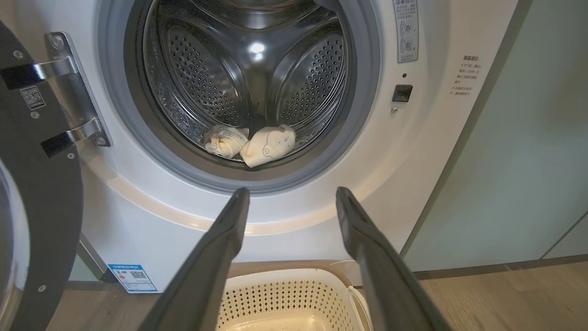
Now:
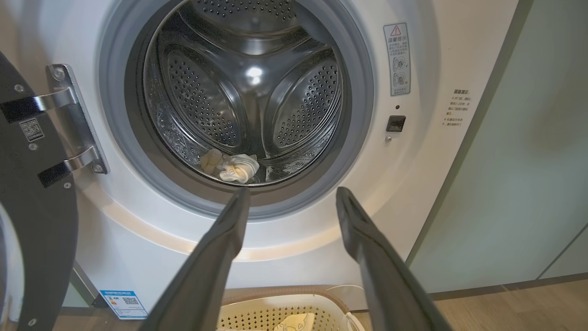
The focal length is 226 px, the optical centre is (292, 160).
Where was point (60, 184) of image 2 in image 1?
[64, 154]
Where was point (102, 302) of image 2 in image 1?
[111, 277]
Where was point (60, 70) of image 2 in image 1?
[59, 38]
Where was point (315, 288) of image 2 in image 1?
[318, 263]
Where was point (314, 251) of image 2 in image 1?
[318, 226]
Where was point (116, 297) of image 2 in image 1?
[124, 271]
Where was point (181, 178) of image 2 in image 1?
[184, 152]
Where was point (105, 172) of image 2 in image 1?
[108, 145]
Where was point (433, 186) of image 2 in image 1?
[439, 160]
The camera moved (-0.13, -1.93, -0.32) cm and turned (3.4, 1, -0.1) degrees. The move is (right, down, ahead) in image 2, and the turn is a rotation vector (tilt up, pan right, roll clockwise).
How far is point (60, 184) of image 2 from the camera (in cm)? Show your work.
Match in image 1: (64, 154)
Lens distortion: too large to triangulate
Depth ≈ 24.2 cm
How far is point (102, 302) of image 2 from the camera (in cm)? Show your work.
Match in image 1: (111, 277)
Lens distortion: too large to triangulate
Depth ≈ 46.2 cm
